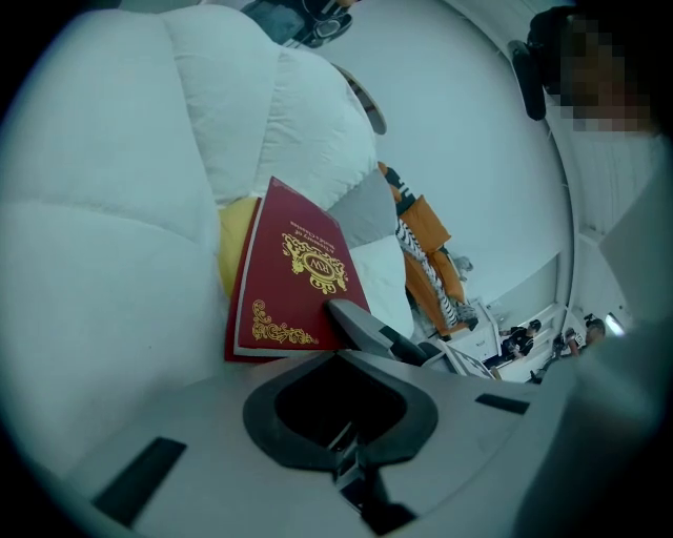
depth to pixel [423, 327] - 1.595 meters
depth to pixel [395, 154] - 1.270 meters
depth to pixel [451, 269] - 1.269 meters
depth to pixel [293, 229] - 0.185 meters
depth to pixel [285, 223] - 0.180 meters
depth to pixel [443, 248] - 1.576 meters
